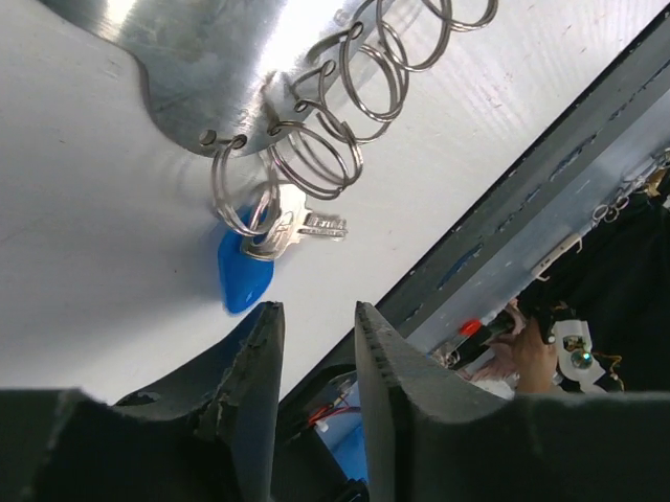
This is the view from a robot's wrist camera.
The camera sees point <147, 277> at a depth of 12.4 cm.
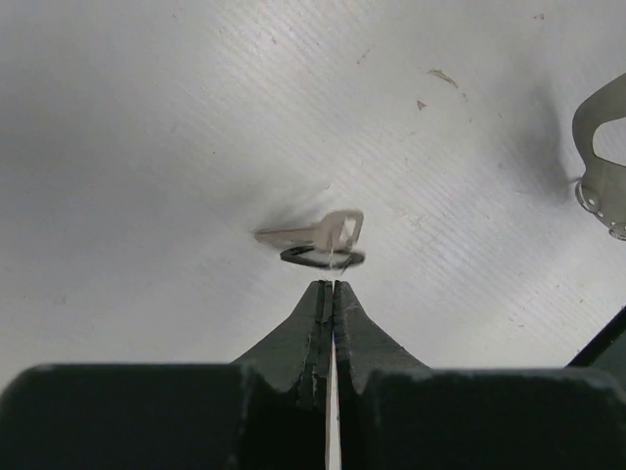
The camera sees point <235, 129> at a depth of 18.6 cm.
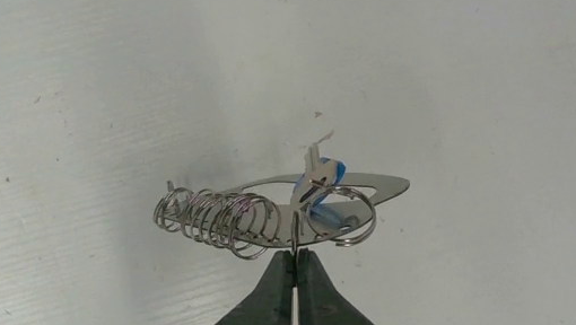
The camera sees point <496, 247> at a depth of 35.8 cm.
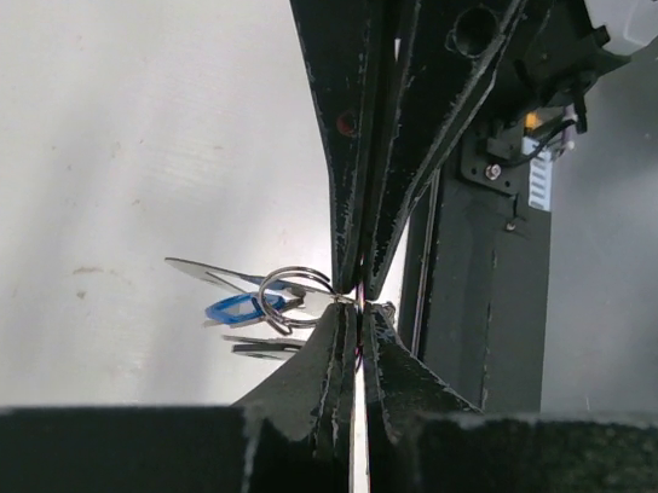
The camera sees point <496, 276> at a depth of 47.6 cm.
